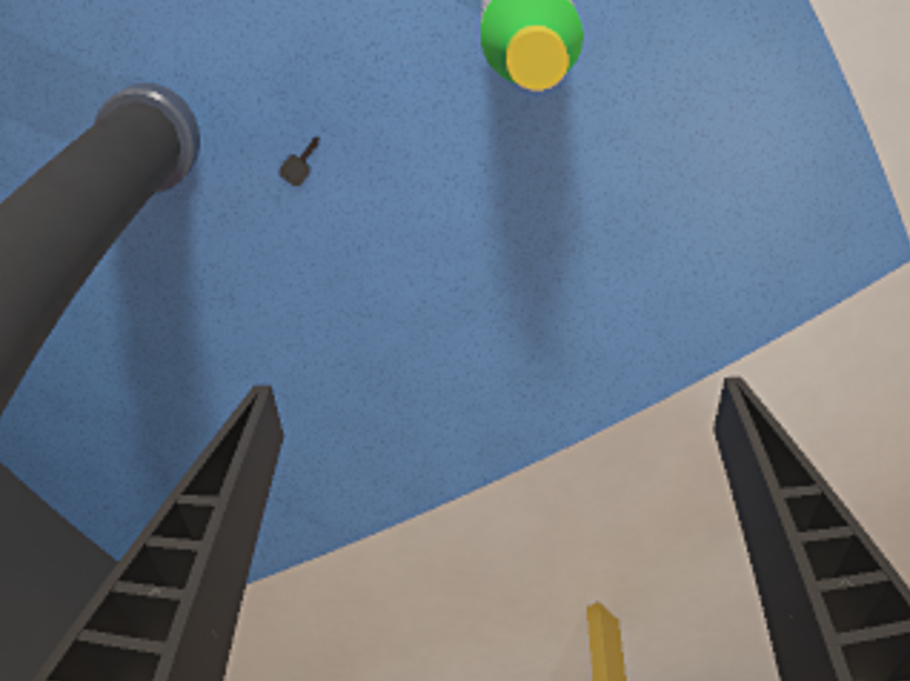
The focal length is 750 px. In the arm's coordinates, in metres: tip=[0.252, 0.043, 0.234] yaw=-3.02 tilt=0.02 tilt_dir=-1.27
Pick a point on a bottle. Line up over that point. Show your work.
Bottle: pixel (533, 12)
Going straight down, the gripper lands at: (493, 12)
Gap right in the image ≈ 0.021 m
Gap up in the image ≈ 0.002 m
Image right, in the arm's axes = (cos(yaw), sin(yaw)) = (cos(-3.02), sin(-3.02)) = (-0.993, -0.121)
Image up, in the arm's axes = (-sin(yaw), cos(yaw)) = (0.121, -0.993)
Move = gap right × image right + gap up × image up = 0.021 × (-0.993, -0.121) + 0.002 × (0.121, -0.993) = (-0.021, -0.005) m
Goal = tip + move = (0.252, 0.043) + (-0.021, -0.005) = (0.231, 0.038) m
Distance to move = √((-0.021)² + (-0.005)²) = 0.022 m
Lined up already (within 0.02 m)? 0.022 ≥ 0.02, so no
